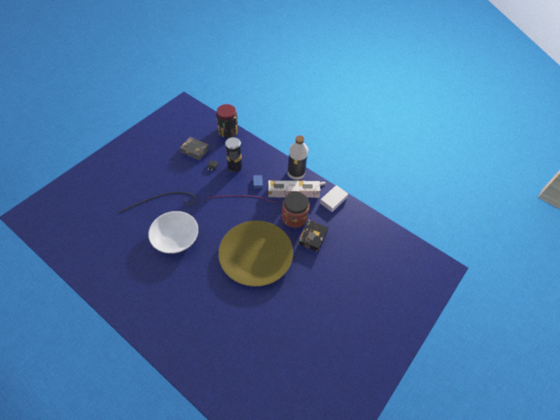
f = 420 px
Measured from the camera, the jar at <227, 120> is one hundred fifty-six centimetres away.
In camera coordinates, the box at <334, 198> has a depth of one hundred forty-six centimetres.
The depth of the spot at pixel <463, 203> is two hundred forty-five centimetres.
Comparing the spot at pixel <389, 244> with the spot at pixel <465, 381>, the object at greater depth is the spot at pixel <465, 381>.
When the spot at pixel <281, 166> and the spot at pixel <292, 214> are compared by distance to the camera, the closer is the spot at pixel <292, 214>.
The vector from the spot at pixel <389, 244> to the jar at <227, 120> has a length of seventy-four centimetres.
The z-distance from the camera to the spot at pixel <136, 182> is one hundred fifty centimetres.
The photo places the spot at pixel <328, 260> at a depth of one hundred thirty-four centimetres.
